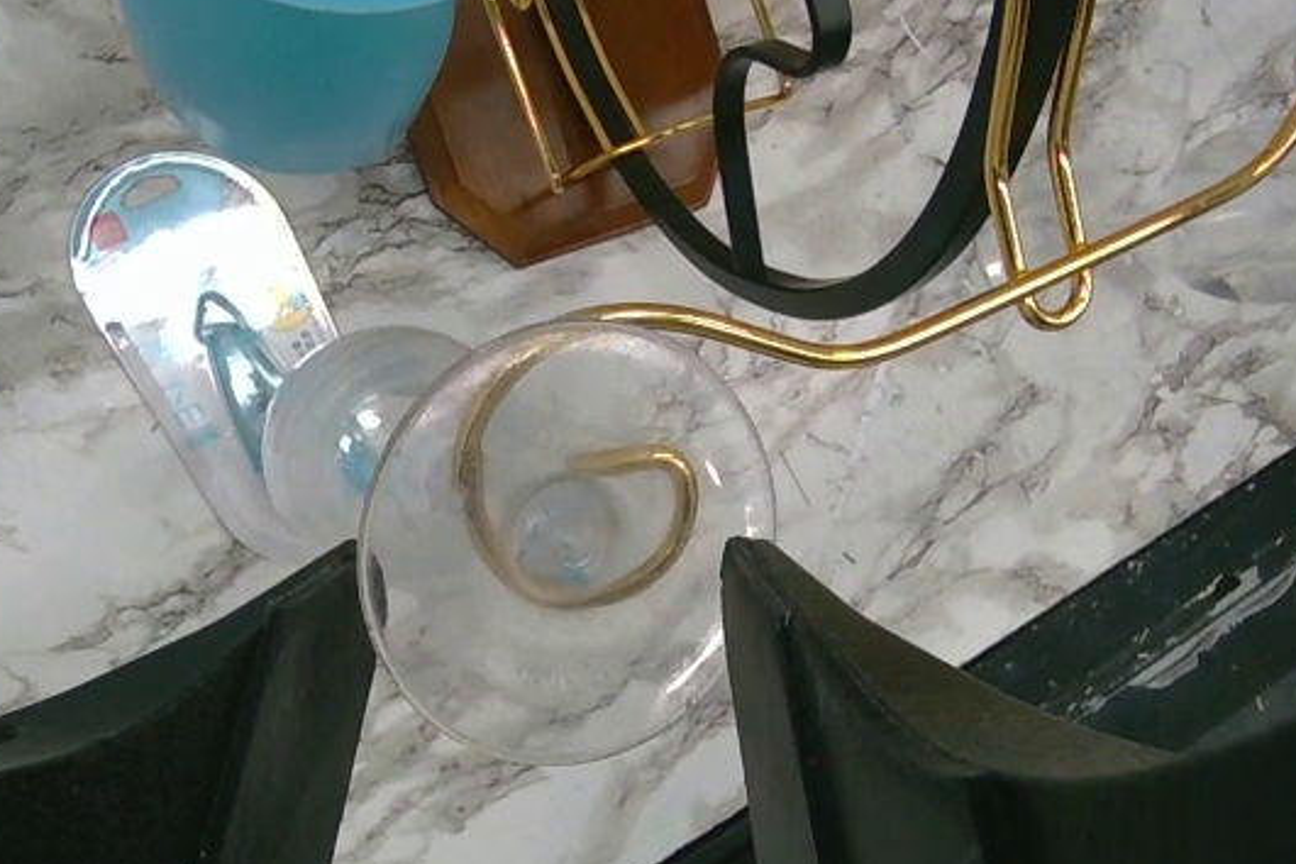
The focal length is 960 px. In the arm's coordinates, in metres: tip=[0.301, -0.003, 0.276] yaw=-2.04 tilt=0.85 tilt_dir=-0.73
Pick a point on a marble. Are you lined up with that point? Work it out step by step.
Marble: pixel (10, 538)
Where the gripper would land, going straight down: (547, 558)
Error right in the image ≈ -0.146 m
Error up in the image ≈ -0.031 m (as if seen from straight overhead; perspective puts the point's pixel above the landing spot)
Image right, in the arm's axes = (cos(yaw), sin(yaw)) = (cos(-2.04), sin(-2.04)) = (-0.452, -0.892)
Image up, in the arm's axes = (-sin(yaw), cos(yaw)) = (0.892, -0.452)
Move = error right × image right + error up × image up = -0.146 × (-0.452, -0.892) + (-0.031) × (0.892, -0.452) = (0.038, 0.144) m
Target = tip + move = (0.301, -0.003) + (0.038, 0.144) = (0.339, 0.141) m
Distance to move = √(0.038² + 0.144²) = 0.149 m
Lined up (within 0.02 m)? 0.149 ≥ 0.02, so no
